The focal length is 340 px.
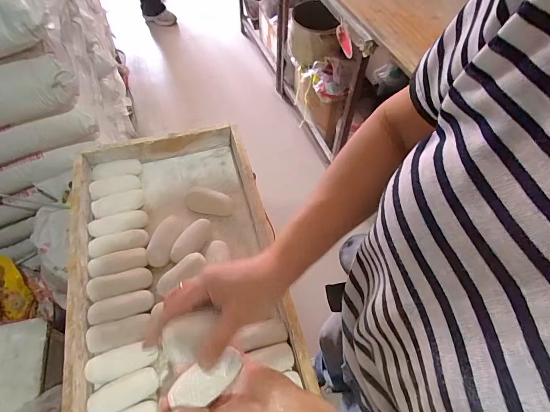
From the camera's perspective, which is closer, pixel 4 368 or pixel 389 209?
pixel 389 209

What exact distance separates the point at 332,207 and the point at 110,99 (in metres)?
1.256

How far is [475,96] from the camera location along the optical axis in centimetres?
21.9

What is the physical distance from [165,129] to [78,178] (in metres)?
1.345

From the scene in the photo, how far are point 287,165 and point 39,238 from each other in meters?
1.338

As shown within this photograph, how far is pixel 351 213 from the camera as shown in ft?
1.216

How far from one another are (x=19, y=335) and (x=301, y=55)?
1417 millimetres

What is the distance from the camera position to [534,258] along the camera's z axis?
7.08 inches

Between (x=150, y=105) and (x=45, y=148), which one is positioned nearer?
(x=45, y=148)

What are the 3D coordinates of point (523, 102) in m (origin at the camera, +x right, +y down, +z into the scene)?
(0.139, -0.058, 0.192)

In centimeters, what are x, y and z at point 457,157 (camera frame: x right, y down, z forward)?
(11.9, -3.2, 22.5)

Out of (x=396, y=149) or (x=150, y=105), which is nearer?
(x=396, y=149)

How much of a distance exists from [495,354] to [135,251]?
0.491 meters

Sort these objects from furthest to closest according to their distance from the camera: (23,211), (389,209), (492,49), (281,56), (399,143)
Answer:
(281,56), (23,211), (399,143), (389,209), (492,49)

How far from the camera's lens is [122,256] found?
0.534 m

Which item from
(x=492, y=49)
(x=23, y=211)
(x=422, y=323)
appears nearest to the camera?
(x=492, y=49)

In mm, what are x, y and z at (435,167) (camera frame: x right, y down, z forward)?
(110, -26, 235)

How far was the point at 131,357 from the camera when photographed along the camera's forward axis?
1.503ft

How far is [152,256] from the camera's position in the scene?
543 mm

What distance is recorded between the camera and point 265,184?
6.648ft

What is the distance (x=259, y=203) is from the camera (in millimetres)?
580

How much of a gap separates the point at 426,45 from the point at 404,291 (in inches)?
42.11

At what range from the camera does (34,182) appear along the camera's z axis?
89.7cm
